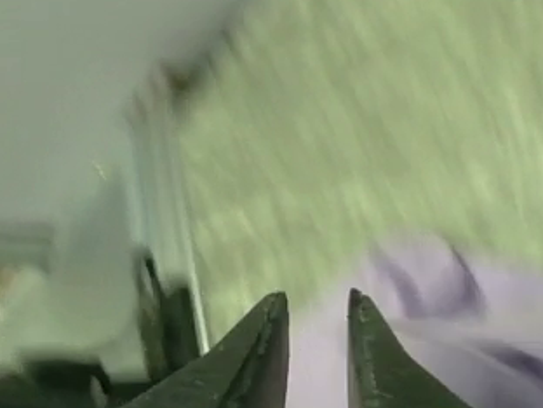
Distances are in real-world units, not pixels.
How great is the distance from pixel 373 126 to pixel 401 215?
0.192ft

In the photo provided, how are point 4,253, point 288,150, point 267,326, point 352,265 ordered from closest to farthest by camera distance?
point 267,326, point 352,265, point 288,150, point 4,253

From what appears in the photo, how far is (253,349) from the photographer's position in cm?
10.8

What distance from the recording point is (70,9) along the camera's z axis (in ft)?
1.795

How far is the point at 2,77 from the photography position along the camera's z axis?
59.6 cm

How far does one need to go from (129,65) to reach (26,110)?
0.341 ft

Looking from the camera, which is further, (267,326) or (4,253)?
(4,253)

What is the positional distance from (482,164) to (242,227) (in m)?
0.208

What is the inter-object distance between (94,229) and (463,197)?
0.462 m

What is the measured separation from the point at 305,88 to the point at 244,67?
0.268 feet

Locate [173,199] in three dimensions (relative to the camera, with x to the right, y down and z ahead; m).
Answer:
(-0.079, -0.003, 0.573)

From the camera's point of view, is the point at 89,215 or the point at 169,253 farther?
the point at 89,215

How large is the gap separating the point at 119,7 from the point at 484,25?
0.325 meters

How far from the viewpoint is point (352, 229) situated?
1.275 ft

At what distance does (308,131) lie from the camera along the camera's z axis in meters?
0.436

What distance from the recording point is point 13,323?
0.888 m

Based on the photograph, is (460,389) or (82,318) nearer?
(460,389)

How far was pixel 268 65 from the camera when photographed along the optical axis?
0.484m

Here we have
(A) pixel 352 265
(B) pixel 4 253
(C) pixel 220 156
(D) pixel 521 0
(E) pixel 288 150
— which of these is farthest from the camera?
(B) pixel 4 253

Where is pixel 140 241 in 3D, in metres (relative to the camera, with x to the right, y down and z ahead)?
(-0.113, 0.033, 0.608)

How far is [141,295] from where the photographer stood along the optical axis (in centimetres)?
58.6

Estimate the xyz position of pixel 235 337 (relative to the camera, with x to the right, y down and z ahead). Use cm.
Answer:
(-0.6, 2.2, 11.5)

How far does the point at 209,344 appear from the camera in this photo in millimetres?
499
